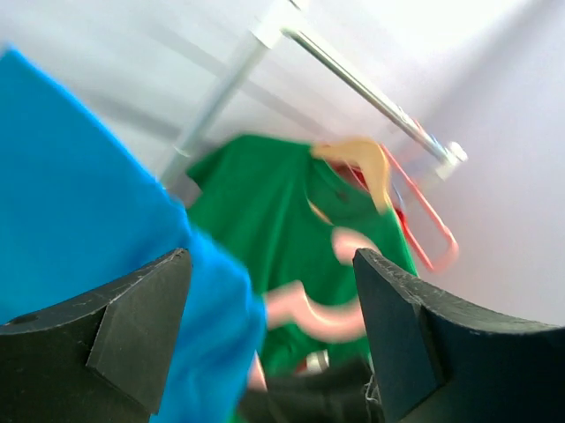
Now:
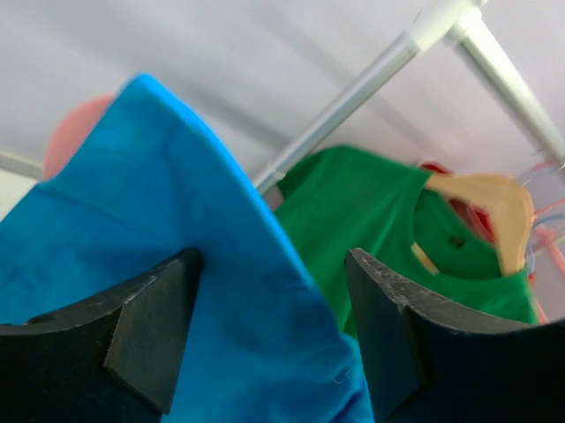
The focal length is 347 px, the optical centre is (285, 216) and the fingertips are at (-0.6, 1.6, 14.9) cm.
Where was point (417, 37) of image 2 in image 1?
[261, 31]
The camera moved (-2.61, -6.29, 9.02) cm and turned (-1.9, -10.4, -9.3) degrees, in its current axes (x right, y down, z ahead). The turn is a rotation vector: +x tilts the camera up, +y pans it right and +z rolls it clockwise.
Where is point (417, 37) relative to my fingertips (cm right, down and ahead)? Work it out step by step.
Match in image 1: (261, 31)
Lens distortion: small
Corrected for the turn = (261, 31) rotated by (1.9, 10.4, 9.3) degrees = (356, 17)
Parallax in x = 356 - 417 = -61 px
Pixels from centre = 356 - 285 = 71 px
Depth = (focal length × move right - pixels from centre × move ahead) / parallax = (347 × (-2.61) - 71 × 9.02) / (-61) = (-905.67 - 640.42) / (-61) = -1546.09 / (-61) = 25.3 cm
Right of the camera ≈ 9.8 cm
Down from the camera ≈ -13.2 cm
Offset = (right, down, depth) - fingertips = (9.8, -13.2, 25.3) - (-0.6, 1.6, 14.9) = (10.4, -14.8, 10.4) cm
Is that point where the fingertips would close? no
